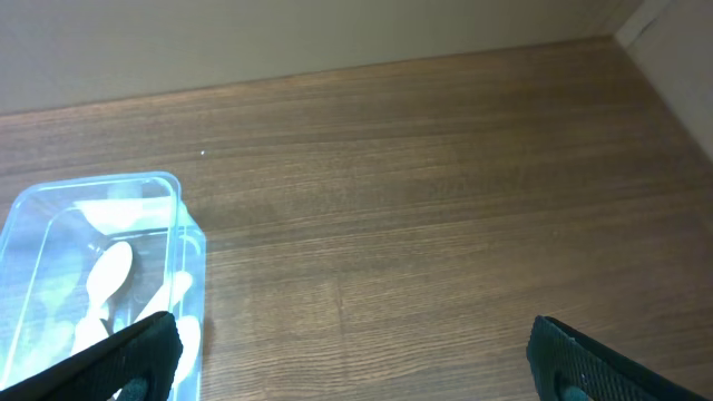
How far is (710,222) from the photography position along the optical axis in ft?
1.338

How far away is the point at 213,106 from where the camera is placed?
0.463 m

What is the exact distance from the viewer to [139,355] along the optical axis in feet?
0.256

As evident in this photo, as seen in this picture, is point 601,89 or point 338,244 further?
point 601,89

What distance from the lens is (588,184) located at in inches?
16.77

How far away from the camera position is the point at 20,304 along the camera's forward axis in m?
0.282

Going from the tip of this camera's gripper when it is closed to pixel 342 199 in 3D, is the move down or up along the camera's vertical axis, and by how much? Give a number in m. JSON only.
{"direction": "up", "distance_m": 0.034}

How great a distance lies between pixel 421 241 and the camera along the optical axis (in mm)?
387

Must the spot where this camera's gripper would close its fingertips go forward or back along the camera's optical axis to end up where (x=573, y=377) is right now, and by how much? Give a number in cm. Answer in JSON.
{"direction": "back", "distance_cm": 1.8}

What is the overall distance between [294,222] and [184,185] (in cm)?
13.6

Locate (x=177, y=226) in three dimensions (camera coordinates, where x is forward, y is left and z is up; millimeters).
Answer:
(291, 142, -22)

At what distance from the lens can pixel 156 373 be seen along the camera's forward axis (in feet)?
0.278

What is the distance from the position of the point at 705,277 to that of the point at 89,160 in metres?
0.693

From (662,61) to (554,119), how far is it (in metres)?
0.185

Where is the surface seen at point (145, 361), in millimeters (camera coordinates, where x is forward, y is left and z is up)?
(80, 46, -36)

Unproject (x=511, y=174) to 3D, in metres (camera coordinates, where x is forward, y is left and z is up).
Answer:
(0.429, -0.189, 0.030)

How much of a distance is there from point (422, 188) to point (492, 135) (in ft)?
0.408

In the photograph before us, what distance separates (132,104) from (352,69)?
29.2cm

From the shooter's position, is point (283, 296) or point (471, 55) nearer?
point (283, 296)

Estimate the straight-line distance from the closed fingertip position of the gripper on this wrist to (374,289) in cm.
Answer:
27.3

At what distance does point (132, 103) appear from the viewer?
0.462 metres

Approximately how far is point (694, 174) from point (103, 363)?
597mm

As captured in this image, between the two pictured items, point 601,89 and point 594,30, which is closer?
point 601,89

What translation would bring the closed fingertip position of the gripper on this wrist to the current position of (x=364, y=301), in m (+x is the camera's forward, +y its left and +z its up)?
(0.261, -0.012, -0.066)

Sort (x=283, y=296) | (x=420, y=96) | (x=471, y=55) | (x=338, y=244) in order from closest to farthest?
(x=283, y=296) → (x=338, y=244) → (x=420, y=96) → (x=471, y=55)

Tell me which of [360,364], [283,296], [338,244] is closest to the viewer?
[360,364]

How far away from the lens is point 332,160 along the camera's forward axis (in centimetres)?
43.0
